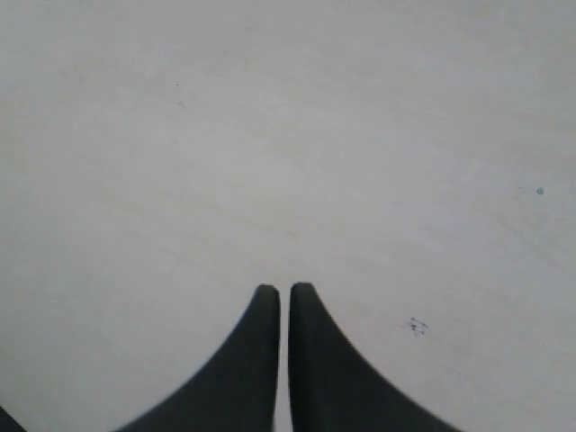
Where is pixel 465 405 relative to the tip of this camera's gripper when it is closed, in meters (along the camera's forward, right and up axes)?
(0.166, 0.115, -0.101)

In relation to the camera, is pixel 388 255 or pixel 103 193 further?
pixel 103 193

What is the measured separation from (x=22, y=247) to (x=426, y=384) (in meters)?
0.403

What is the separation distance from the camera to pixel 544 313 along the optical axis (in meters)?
0.288

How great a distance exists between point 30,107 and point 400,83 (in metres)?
0.424

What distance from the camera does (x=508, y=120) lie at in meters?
0.335

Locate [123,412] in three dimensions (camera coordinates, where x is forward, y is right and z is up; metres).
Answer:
(0.363, -0.132, -0.174)

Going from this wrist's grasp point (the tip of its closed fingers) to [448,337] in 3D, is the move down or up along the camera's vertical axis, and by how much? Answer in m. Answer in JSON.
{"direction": "down", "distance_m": 0.063}

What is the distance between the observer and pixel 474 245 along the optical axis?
1.033 feet

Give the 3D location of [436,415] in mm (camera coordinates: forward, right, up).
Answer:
(290, 97, -141)

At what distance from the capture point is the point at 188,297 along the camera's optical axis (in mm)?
377

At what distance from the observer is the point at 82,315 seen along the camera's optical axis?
40.7cm

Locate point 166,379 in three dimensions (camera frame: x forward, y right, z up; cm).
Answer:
(36.0, -9.6, -14.6)

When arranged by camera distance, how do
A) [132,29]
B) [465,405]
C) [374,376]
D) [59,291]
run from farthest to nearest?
1. [132,29]
2. [59,291]
3. [465,405]
4. [374,376]

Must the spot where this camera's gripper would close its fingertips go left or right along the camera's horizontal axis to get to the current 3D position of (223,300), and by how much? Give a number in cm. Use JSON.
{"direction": "left", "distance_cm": 5.1}

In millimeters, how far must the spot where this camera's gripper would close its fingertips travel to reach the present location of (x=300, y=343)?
32

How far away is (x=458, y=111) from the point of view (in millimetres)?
350

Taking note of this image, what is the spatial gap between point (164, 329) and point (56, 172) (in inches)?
8.75

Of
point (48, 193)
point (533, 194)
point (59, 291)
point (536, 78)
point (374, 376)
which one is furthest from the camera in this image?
point (48, 193)

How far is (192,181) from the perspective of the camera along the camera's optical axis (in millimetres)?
414

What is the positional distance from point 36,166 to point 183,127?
18.1 cm

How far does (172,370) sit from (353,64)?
0.302 meters

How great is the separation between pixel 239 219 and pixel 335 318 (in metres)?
0.118

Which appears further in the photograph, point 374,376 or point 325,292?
point 325,292

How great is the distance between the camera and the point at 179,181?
419 mm

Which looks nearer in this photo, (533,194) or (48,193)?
(533,194)

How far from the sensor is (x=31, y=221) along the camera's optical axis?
0.464m
